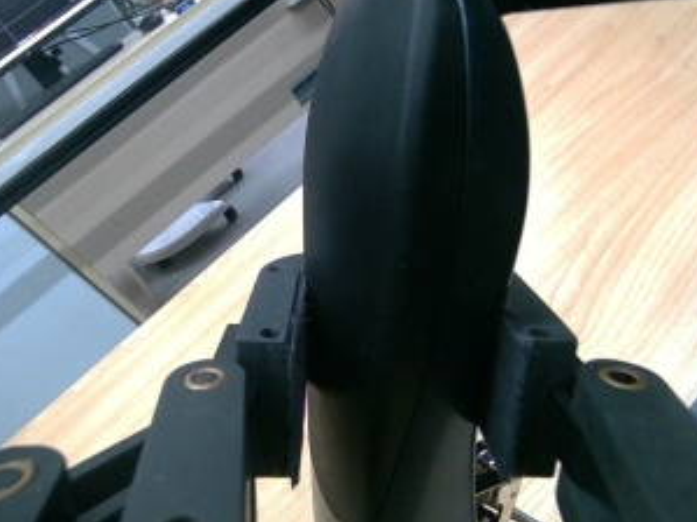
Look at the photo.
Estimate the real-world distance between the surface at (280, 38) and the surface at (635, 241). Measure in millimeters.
1425
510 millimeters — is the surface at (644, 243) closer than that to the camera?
Yes.
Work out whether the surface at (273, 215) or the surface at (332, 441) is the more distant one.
surface at (273, 215)
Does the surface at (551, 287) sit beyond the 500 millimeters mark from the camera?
No.
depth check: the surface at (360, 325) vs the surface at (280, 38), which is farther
surface at (280, 38)
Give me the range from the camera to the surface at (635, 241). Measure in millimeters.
311
